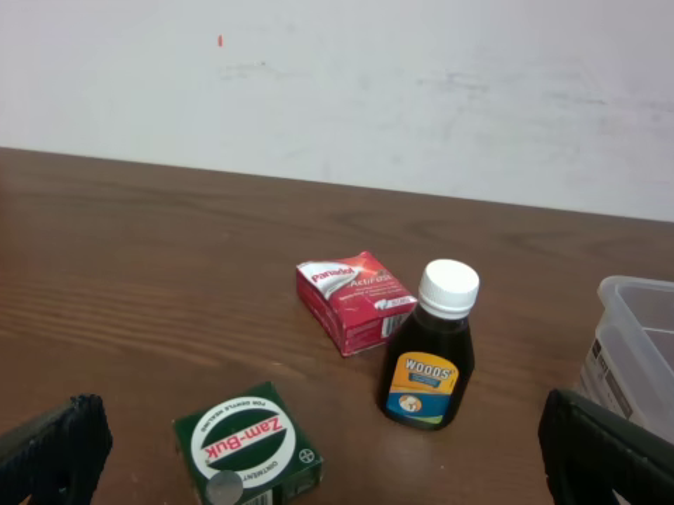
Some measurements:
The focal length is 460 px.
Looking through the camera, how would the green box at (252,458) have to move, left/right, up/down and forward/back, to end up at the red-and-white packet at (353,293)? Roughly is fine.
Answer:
Right: 2 inches; up: 3 inches; forward: 4 inches.
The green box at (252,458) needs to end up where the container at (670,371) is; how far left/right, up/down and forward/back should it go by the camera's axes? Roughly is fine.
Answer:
Right: 8 inches; up: 2 inches; back: 1 inch.
